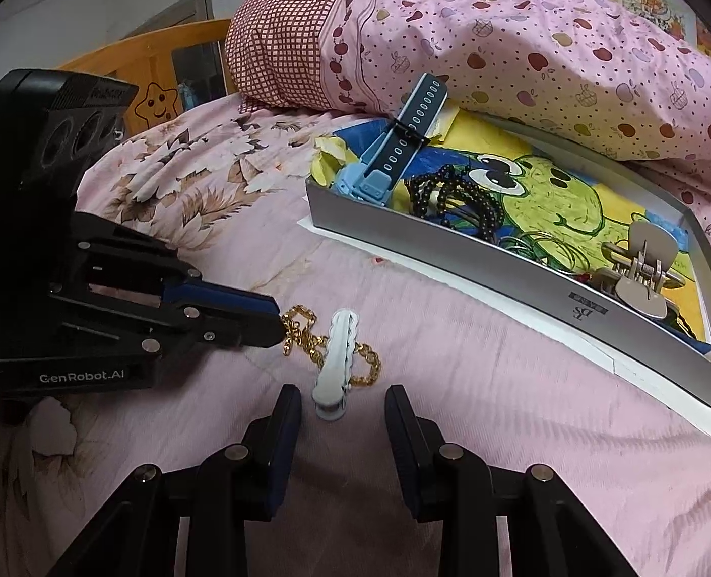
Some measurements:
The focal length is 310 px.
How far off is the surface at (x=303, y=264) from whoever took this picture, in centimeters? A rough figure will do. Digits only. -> 18
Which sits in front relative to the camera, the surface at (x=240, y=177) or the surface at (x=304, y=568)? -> surface at (x=304, y=568)
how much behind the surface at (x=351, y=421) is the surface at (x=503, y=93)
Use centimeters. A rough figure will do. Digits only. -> 13
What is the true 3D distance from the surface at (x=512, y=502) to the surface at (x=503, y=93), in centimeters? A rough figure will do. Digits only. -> 34
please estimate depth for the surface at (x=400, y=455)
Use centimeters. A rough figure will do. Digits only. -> 9
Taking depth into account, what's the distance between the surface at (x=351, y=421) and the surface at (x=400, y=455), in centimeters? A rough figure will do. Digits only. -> 3
